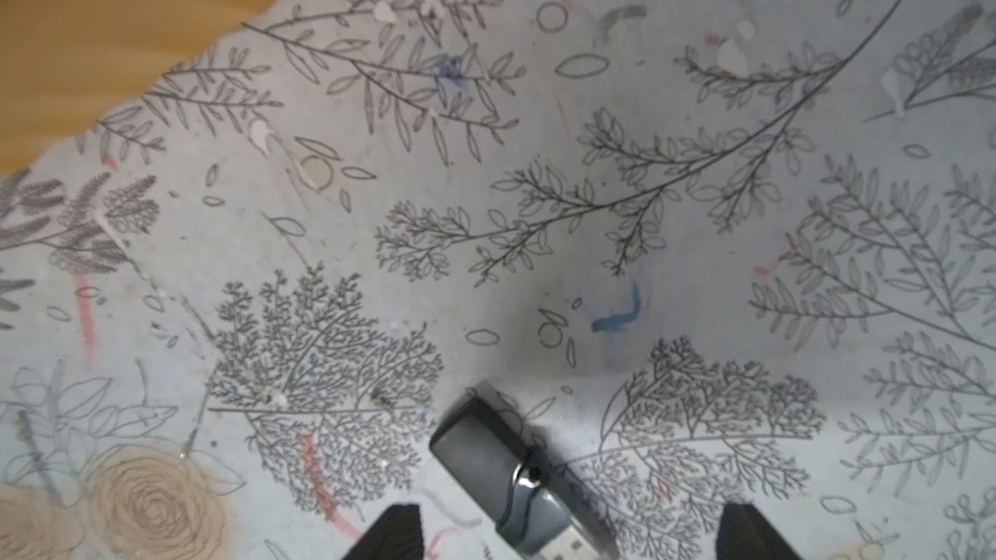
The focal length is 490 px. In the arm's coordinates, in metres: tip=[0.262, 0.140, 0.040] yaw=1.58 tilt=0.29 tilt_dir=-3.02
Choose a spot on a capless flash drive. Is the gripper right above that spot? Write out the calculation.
Capless flash drive: at (523, 493)
Spot straight below the gripper: (576, 441)
Gap right in the picture ≈ -0.013 m
Gap up in the picture ≈ -0.008 m
Picture right, in the arm's axes = (cos(yaw), sin(yaw)) = (cos(1.58), sin(1.58)) = (-0.009, 1.000)
Picture up, in the arm's axes = (-sin(yaw), cos(yaw)) = (-1.000, -0.009)
Move = gap right × picture right + gap up × picture up = -0.013 × (-0.009, 1.000) + (-0.008) × (-1.000, -0.009) = (0.008, -0.013) m
Goal = tip + move = (0.262, 0.140) + (0.008, -0.013) = (0.270, 0.127) m
Length of the move = √(0.008² + (-0.013)²) = 0.015 m
Lined up (within 0.02 m)? 0.015 < 0.02, so yes
